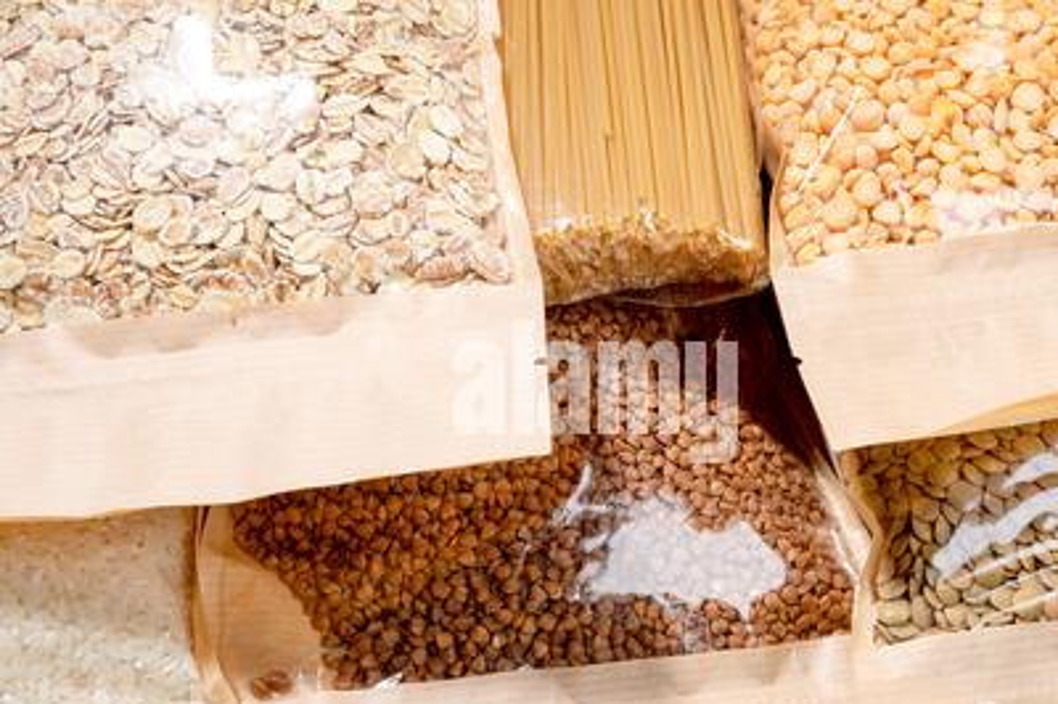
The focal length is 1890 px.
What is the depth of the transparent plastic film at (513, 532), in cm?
39.3
